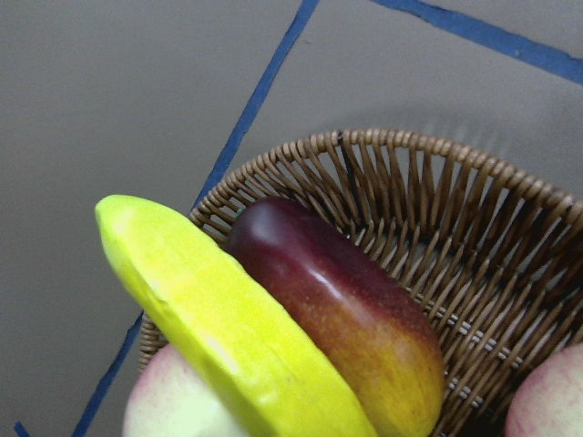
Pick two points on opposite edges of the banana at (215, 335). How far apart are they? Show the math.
Actual size ≈ 3.6 cm
Endpoints: (186, 360), (268, 293)
Size in pixels = √((268 - 186)² + (360 - 293)²) = 106 px
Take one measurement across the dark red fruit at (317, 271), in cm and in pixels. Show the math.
Actual size ≈ 9.6 cm
Endpoints: (259, 201), (409, 381)
Size in pixels = √((409 - 259)² + (381 - 201)²) = 234 px
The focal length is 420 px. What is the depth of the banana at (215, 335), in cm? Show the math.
Distance = focal length · actual size / size in pixels = 420 · 3.6 / 106 = 14.3 cm
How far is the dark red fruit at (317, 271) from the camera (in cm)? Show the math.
Distance = focal length · actual size / size in pixels = 420 · 9.6 / 234 = 17.2 cm
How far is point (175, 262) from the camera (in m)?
0.149
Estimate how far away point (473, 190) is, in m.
0.165
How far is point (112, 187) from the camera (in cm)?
30.1
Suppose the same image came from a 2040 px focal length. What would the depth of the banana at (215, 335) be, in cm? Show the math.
Distance = focal length · actual size / size in pixels = 2040 · 3.6 / 106 = 69.3 cm
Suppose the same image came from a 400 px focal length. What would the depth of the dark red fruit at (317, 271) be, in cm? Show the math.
Distance = focal length · actual size / size in pixels = 400 · 9.6 / 234 = 16.4 cm
